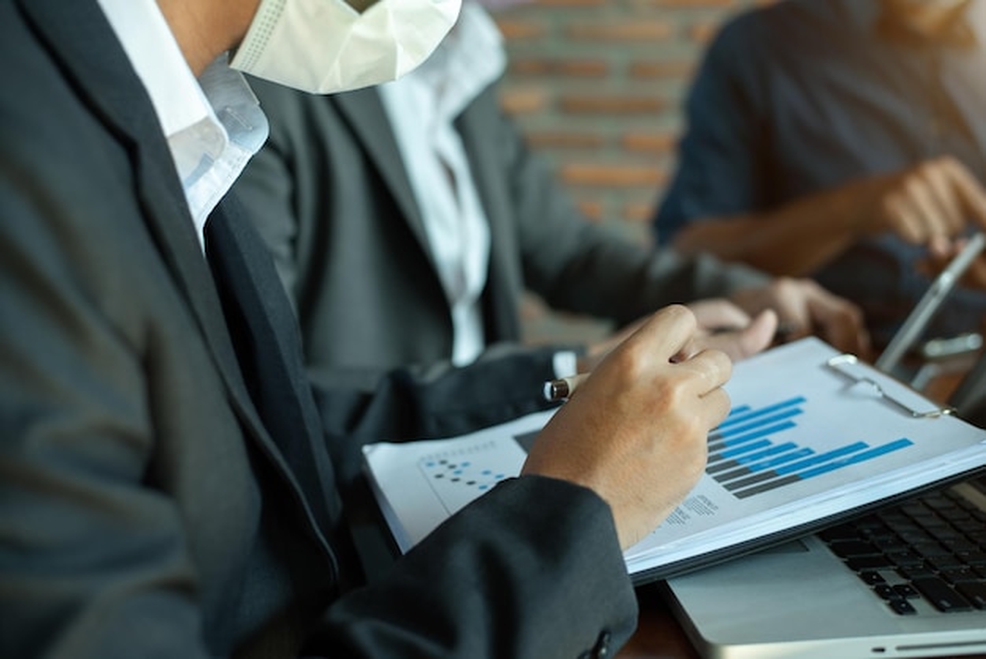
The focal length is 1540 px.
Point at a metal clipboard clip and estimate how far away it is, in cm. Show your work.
Pixel: (878, 388)
Endpoints: (829, 360), (945, 415)
Size in pixels = sqrt((945 - 829)^2 + (415 - 360)^2) = 128 px
True size: about 8.0 cm
Depth = focal length * true size / size in pixels = 1540 * 8.0 / 128 = 96.2 cm
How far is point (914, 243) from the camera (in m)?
1.307
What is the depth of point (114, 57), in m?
0.751
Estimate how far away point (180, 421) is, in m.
0.737
